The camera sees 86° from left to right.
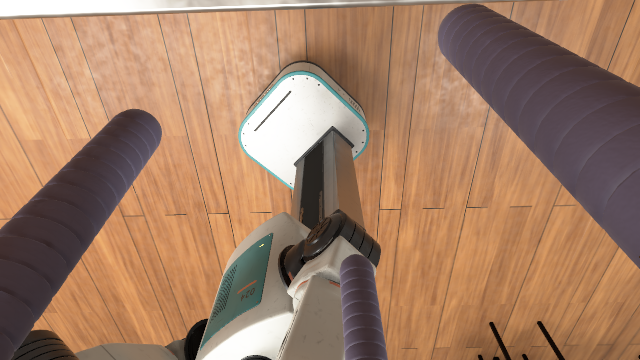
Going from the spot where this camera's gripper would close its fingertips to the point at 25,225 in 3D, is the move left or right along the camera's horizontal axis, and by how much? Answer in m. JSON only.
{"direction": "left", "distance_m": 0.063}

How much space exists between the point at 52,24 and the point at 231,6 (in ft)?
4.54

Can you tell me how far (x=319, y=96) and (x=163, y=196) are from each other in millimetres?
1175

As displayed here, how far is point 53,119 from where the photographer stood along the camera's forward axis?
1.79 meters

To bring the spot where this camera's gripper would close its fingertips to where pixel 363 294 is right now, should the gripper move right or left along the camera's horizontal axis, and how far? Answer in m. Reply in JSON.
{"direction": "right", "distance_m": 0.020}

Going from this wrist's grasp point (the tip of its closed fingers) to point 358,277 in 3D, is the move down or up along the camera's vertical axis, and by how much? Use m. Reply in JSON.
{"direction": "down", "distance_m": 0.055}

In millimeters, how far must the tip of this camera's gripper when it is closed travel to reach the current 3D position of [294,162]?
1488

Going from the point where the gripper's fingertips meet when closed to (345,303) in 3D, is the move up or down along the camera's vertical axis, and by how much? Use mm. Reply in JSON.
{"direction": "down", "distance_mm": 65}

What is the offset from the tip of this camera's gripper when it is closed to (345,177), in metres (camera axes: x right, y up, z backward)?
(0.092, -0.001, -1.097)

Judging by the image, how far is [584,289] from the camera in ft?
8.02

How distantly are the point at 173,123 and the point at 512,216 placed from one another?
2025mm

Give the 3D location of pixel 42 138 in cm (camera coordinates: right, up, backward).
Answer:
(-147.7, 22.1, -184.4)

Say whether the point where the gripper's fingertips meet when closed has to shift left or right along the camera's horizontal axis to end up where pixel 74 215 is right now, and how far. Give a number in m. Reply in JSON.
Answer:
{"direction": "left", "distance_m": 0.057}

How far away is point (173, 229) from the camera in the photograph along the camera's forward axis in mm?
2167

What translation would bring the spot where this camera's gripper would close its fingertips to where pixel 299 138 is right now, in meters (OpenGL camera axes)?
(-0.091, 0.176, -1.418)

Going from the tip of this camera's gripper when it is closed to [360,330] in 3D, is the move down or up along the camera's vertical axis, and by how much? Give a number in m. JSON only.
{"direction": "down", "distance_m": 0.071}

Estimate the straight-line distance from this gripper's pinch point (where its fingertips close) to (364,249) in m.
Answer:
0.45

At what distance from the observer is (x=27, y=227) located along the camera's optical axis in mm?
75

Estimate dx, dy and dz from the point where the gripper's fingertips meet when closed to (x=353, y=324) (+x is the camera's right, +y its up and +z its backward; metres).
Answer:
(0.015, -0.070, -0.002)

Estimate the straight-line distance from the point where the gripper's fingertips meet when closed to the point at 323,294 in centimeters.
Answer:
37.3
